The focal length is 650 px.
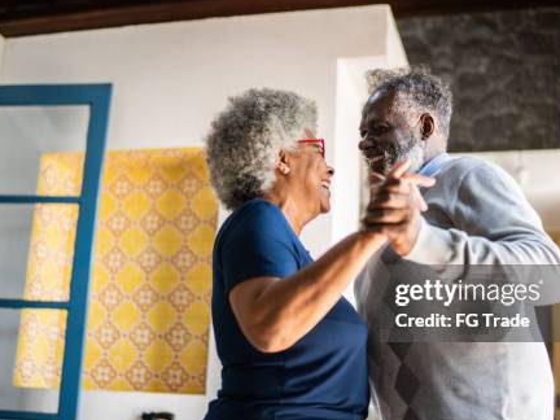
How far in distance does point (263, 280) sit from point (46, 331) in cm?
221

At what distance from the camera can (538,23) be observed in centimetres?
415

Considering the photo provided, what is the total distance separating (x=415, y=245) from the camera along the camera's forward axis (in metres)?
0.95

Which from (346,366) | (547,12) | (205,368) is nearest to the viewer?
(346,366)

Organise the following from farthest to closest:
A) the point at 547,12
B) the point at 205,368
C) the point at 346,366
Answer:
1. the point at 547,12
2. the point at 205,368
3. the point at 346,366

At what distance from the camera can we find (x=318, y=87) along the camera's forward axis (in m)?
2.89

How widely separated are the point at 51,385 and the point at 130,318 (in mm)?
446

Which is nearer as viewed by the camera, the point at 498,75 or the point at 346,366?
the point at 346,366

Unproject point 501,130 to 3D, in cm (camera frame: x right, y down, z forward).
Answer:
(145, -52, 425)

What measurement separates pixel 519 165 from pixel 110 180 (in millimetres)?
2827

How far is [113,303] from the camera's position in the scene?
3.10 meters

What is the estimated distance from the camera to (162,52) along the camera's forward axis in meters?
3.16

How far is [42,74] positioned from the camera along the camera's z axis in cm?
331

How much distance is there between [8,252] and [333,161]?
157cm

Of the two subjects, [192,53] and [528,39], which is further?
[528,39]

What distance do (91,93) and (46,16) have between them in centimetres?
63

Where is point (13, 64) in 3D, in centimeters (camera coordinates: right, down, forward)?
(-134, -73, 336)

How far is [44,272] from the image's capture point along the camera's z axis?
119 inches

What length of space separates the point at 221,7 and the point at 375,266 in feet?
7.05

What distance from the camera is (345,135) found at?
2.99m

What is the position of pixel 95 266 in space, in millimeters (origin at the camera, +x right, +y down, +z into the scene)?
(-878, 269, 3159)

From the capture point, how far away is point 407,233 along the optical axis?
93 centimetres

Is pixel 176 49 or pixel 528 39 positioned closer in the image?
pixel 176 49
